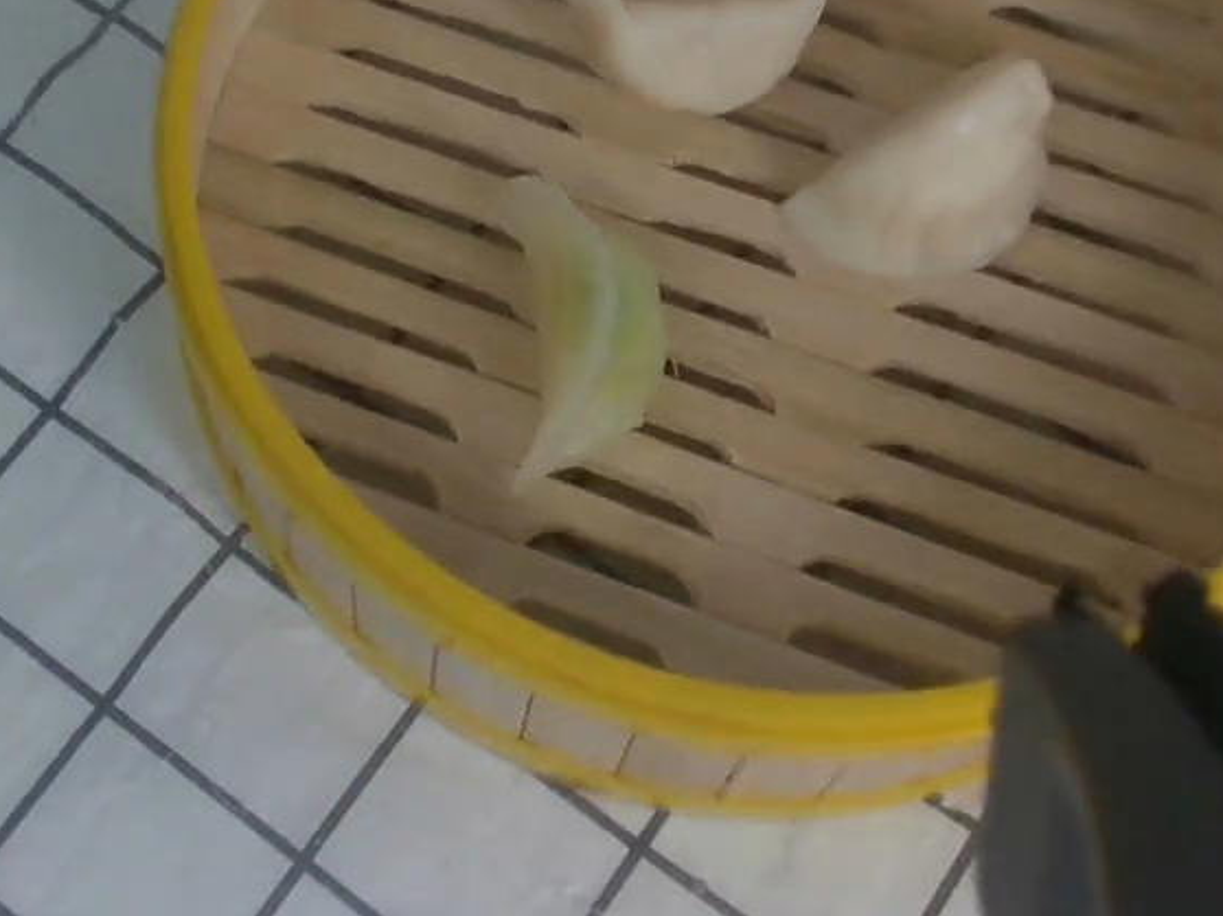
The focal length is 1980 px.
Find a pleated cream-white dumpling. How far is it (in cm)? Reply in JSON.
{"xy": [912, 211], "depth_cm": 37.6}
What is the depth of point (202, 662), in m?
0.383
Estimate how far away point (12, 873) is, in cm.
36.7
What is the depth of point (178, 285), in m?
0.348
